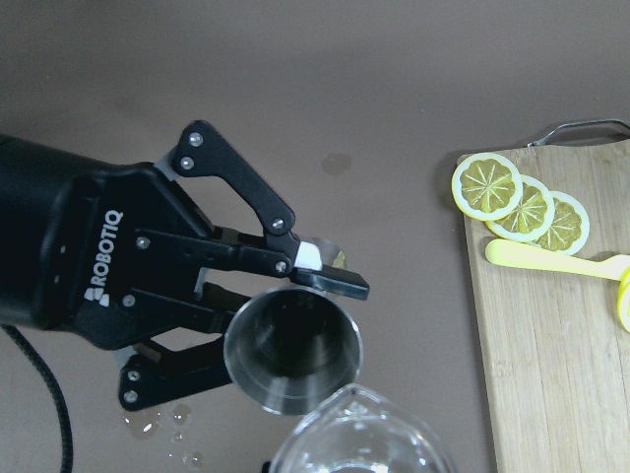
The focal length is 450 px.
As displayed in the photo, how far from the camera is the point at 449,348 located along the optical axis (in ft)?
1.322

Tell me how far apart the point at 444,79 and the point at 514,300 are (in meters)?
0.209

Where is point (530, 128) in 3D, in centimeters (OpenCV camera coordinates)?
(19.6, -9.7, 41.6)

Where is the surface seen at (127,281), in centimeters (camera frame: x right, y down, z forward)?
(-6.9, 1.7, 16.8)

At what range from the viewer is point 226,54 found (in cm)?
43.3

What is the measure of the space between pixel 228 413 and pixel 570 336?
0.991 ft

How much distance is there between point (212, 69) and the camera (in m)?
0.432

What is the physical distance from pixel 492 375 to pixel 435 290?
0.277 feet

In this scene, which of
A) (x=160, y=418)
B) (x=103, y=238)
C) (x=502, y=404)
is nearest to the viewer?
(x=103, y=238)

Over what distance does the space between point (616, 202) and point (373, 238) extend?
210mm

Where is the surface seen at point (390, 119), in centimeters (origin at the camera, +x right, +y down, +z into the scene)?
(6.9, -10.7, 42.2)

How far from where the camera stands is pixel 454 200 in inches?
15.51

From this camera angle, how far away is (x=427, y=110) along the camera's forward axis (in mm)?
421

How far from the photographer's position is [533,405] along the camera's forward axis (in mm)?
381

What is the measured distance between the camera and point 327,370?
14.7 centimetres

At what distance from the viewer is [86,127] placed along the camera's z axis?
0.432 meters

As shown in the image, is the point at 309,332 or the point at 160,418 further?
the point at 160,418

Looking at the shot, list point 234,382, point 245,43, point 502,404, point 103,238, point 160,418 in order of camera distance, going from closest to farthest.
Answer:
point 234,382 → point 103,238 → point 502,404 → point 160,418 → point 245,43

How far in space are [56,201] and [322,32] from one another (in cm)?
34.8

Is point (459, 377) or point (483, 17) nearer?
point (459, 377)

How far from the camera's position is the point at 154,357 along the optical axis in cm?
18.1

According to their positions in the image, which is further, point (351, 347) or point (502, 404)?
point (502, 404)

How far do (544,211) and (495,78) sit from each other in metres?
0.133
